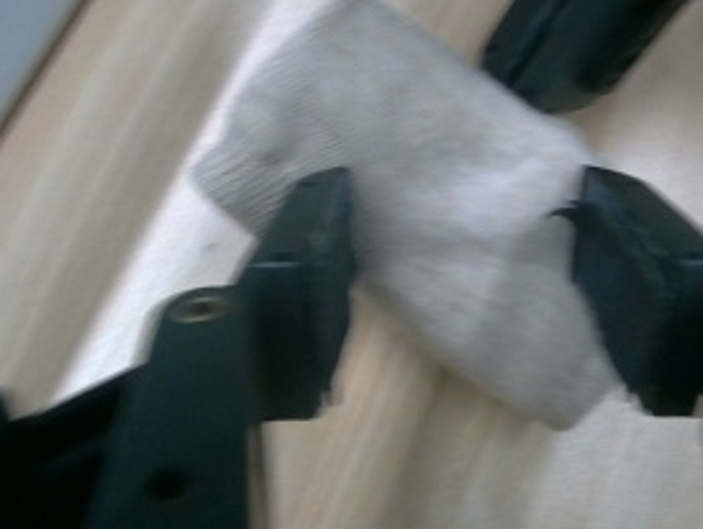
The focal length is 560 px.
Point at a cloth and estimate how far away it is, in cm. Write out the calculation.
Position in the image: (363, 98)
Edge pixels: (382, 301), (520, 100)
Apparent size = sqrt((520 - 382)^2 + (301 - 100)^2) = 244 px
Real size: about 4.5 cm
Depth = focal length * real size / apparent size = 560 * 4.5 / 244 = 10.3 cm
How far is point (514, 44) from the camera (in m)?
0.118
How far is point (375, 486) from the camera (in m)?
0.121
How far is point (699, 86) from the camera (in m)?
0.145
